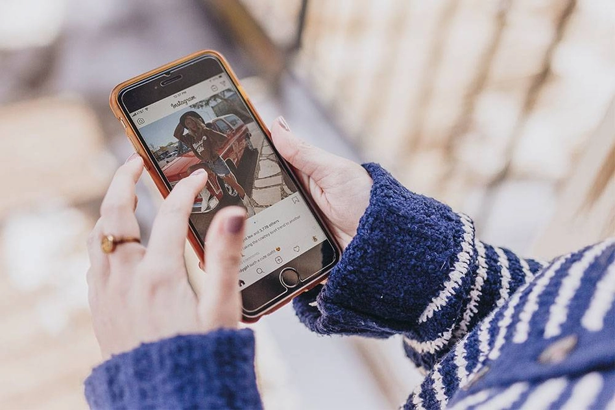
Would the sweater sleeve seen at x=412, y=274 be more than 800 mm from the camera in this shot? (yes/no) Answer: no
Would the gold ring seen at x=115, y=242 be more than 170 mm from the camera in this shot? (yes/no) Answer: yes
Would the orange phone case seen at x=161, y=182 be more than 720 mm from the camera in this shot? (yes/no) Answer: no
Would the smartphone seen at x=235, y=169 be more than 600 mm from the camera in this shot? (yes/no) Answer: no
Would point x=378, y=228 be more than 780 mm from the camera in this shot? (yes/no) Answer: no
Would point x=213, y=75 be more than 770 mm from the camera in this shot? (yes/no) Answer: no
